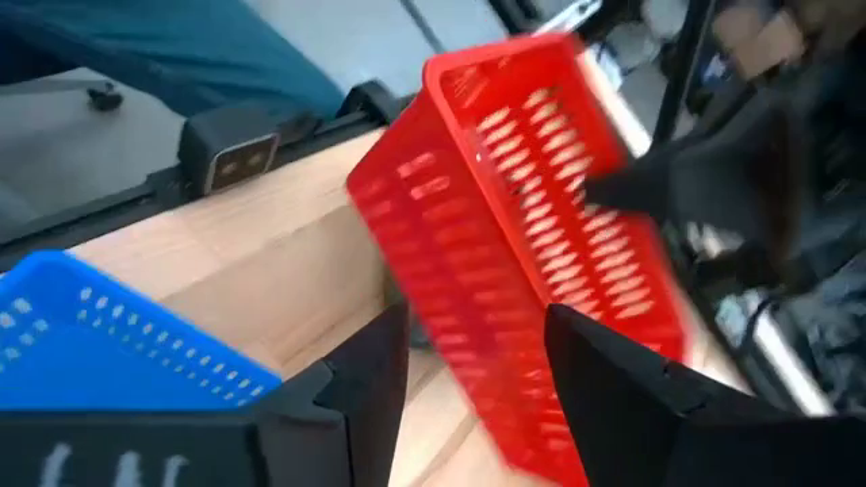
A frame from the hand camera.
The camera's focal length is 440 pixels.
Query: Give me the in-plane correction for aiming the gripper at the blue basket at (100,352). Answer in a sentence.
Result: The planar move that aligns the end effector with the blue basket at (100,352) is 17cm to the left and 6cm down.
Query: Should the end effector go left or right so it's aligned with the red basket at (506,238)? Answer in a sentence.
Result: The red basket at (506,238) lies to the gripper's right.
Query: How far ahead of the fingertips is the blue basket at (100,352), measured along the gripper's pointing direction? Answer in a sentence.
Result: In the gripper's forward direction, the gap from the tips to the blue basket at (100,352) measures 8cm.
Query: What is the distance between the camera and the red basket at (506,238)? Answer in a sentence.
Result: The depth of the red basket at (506,238) is 15cm.
